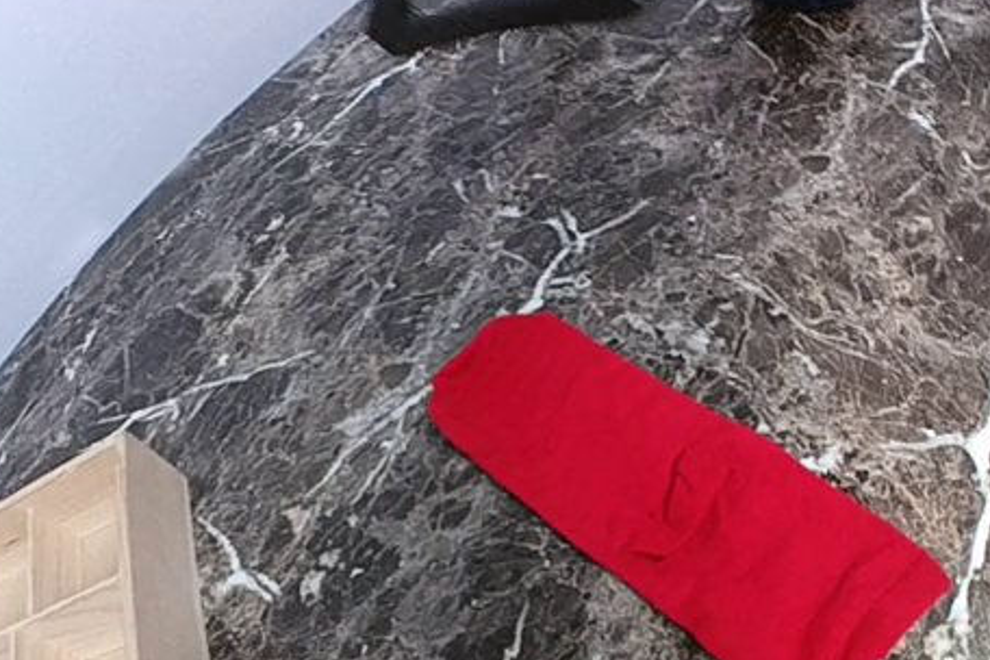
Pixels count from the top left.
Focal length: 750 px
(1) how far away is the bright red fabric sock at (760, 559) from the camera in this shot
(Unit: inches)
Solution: about 10.0 inches
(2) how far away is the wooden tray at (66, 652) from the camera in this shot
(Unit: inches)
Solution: about 12.6 inches
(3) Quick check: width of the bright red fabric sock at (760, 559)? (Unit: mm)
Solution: about 74 millimetres
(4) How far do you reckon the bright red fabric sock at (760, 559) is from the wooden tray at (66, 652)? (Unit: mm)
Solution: about 319 millimetres
